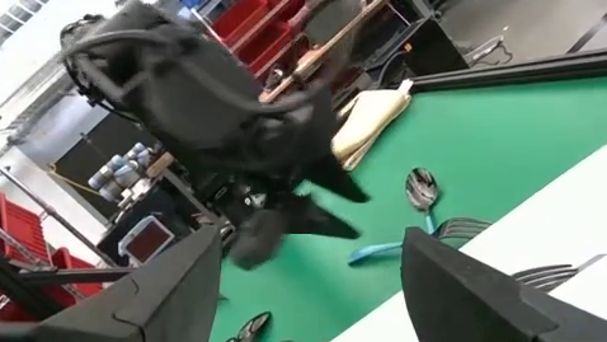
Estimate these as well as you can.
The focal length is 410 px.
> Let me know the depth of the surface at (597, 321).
about 6.5 centimeters
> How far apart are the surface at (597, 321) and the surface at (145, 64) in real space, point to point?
about 24.8 centimeters
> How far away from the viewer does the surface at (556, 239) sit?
about 26.3 centimeters
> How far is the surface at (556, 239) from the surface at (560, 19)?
about 265.8 centimeters
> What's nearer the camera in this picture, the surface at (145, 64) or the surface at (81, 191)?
the surface at (145, 64)
